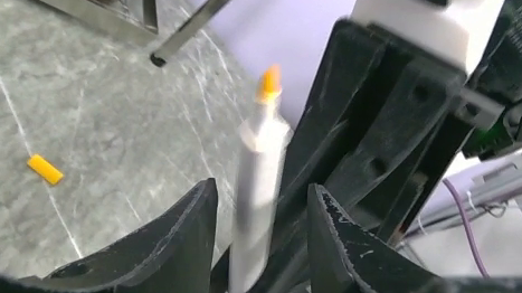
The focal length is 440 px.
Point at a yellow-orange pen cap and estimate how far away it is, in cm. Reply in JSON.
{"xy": [44, 169], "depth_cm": 38.8}
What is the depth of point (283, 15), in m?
0.780
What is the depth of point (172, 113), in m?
0.573
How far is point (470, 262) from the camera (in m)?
1.021
